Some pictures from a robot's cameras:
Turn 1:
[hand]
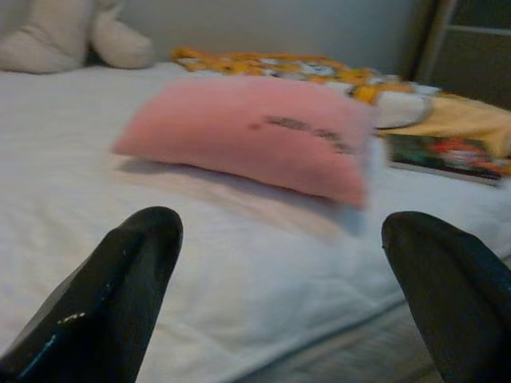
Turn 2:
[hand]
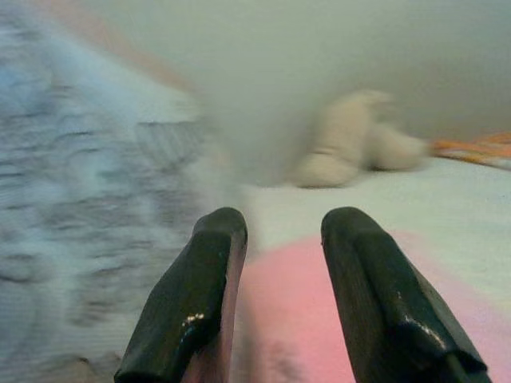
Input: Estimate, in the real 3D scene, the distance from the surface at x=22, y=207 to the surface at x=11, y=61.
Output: 84 mm
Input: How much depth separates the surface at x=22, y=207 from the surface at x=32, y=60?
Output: 43 mm
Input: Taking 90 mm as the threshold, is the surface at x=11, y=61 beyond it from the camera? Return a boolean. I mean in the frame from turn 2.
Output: True
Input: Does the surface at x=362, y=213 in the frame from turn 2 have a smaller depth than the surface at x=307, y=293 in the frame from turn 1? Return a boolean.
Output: True
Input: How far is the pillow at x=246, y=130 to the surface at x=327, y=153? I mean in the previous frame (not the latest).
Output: 110 mm
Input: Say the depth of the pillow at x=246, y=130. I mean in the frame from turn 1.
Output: 432 mm
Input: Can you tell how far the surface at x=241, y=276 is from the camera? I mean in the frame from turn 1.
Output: 361 mm
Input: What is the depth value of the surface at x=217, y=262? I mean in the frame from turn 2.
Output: 68 mm
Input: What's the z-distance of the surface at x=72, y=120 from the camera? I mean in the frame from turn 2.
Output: 190 mm
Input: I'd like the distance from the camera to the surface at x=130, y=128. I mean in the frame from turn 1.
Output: 500 mm
